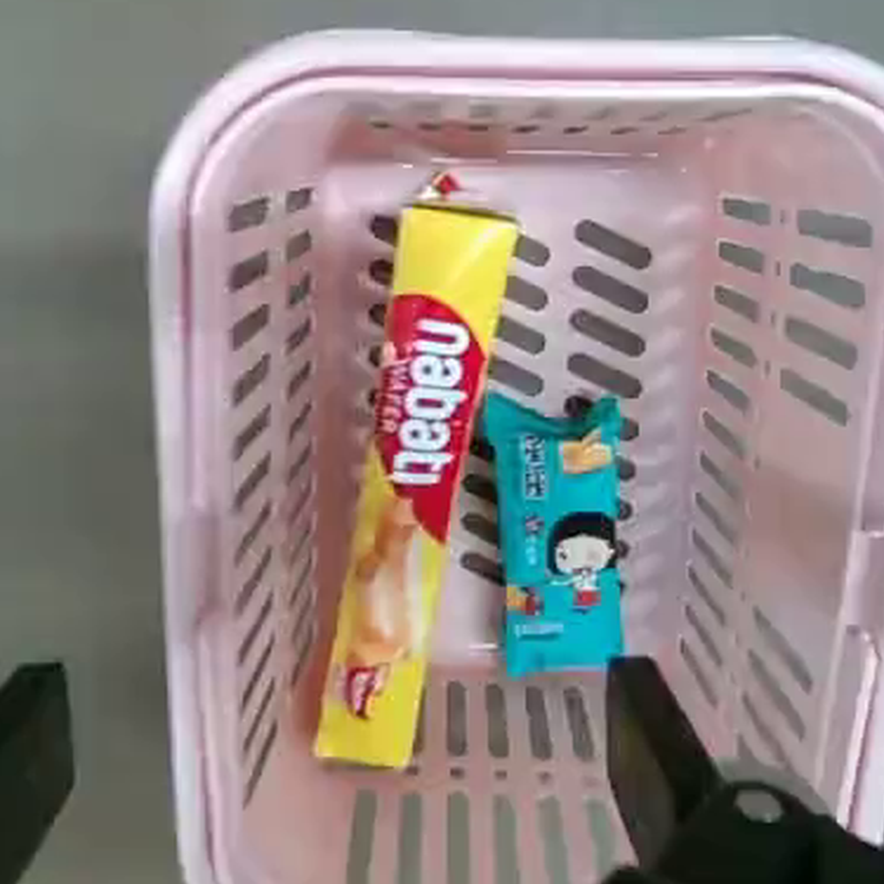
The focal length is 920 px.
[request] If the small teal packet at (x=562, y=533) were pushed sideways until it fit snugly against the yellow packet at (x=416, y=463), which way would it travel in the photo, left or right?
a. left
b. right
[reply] a
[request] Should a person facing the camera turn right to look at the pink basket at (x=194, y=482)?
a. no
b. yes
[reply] b
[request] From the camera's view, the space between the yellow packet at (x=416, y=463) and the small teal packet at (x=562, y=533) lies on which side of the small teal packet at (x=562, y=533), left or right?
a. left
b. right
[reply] a
